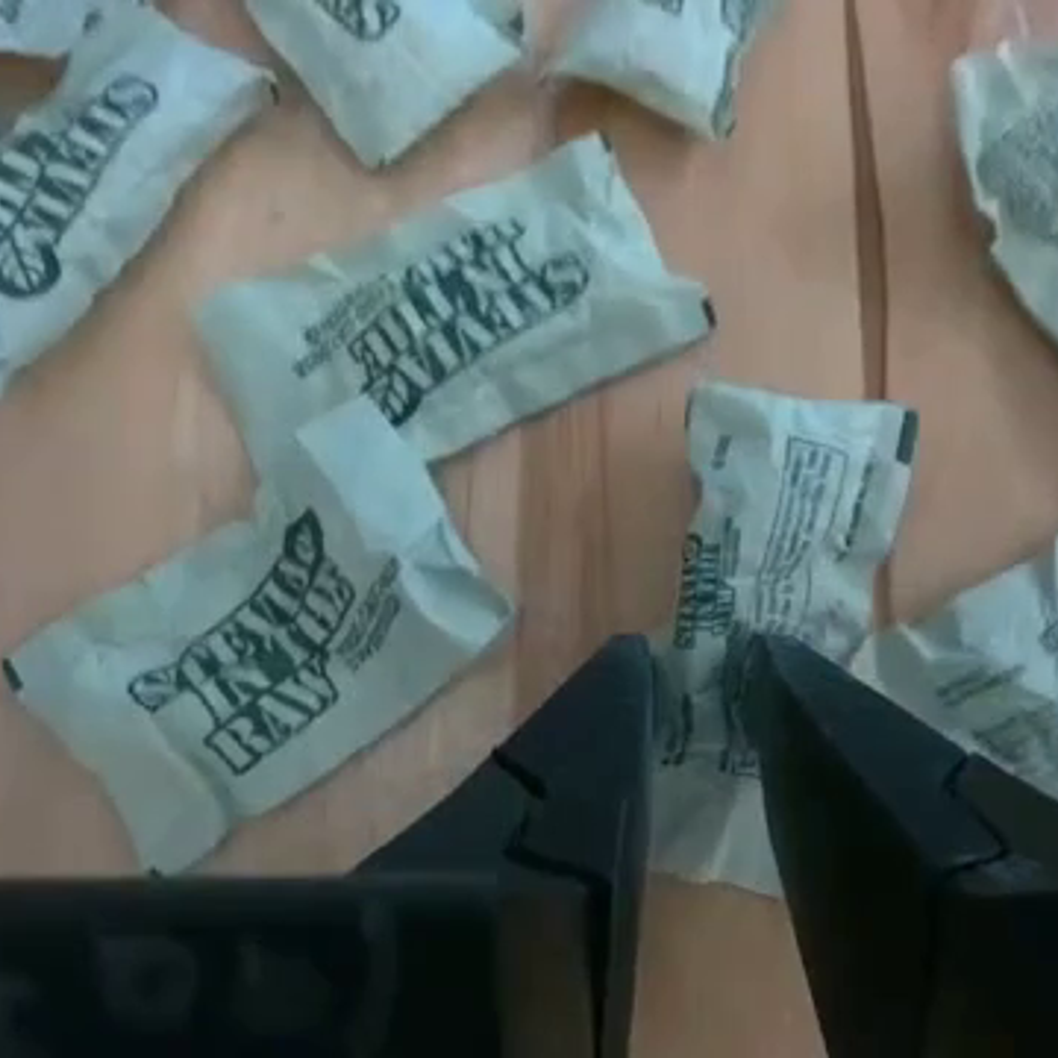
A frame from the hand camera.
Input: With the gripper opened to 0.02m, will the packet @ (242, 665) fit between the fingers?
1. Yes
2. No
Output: 2.
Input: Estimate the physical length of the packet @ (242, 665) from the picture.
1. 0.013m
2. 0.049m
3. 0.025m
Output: 2.
